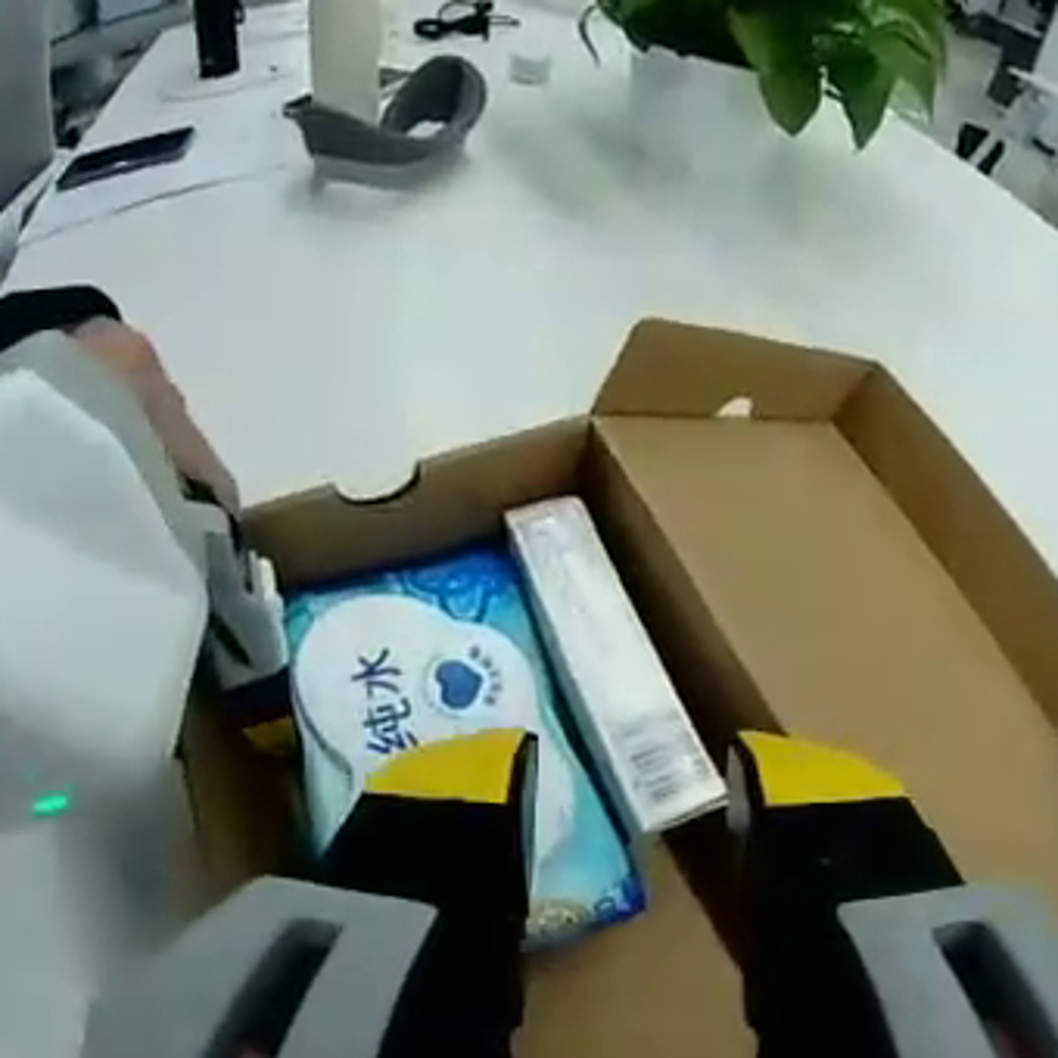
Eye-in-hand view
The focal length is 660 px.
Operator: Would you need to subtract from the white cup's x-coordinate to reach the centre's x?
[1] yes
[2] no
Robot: [2]
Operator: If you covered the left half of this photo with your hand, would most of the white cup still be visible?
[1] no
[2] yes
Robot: [1]
